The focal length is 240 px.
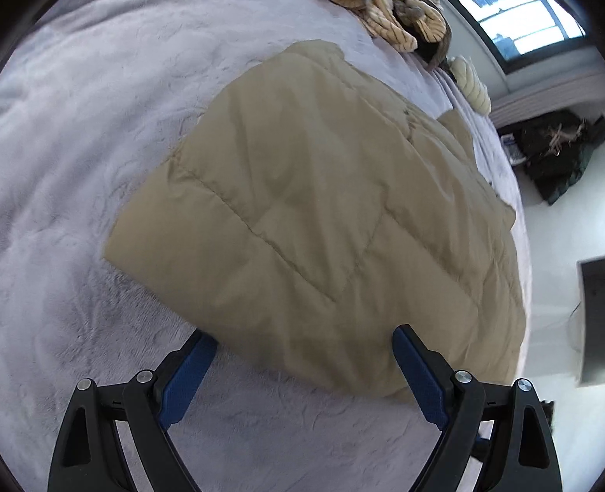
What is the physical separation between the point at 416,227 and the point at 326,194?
0.062 metres

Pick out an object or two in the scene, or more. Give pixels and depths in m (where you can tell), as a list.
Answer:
- floor (555,247)
- jacket (318,212): 0.116 m
- fuzzy lavender blanket (69,158)

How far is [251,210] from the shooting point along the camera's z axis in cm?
10.8

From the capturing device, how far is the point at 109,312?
0.094 meters

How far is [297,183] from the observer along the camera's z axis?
0.377 ft

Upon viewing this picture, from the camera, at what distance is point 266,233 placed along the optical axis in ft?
0.357

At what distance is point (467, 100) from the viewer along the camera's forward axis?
657 mm

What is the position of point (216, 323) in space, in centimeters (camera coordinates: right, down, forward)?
(-3.7, 3.3, 9.5)

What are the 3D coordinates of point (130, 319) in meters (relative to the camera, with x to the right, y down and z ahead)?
(-0.092, 0.038, 0.100)

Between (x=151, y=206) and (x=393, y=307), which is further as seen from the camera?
(x=393, y=307)

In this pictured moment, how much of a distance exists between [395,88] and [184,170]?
1.187ft

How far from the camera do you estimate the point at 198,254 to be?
3.65 inches

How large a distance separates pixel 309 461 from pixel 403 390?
8.5cm

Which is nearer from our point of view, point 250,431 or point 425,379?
point 425,379

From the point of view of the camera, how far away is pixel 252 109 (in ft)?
0.365

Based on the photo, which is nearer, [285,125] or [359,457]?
[285,125]

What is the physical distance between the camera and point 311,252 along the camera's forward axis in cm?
11.4

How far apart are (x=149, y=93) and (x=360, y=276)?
0.633 feet
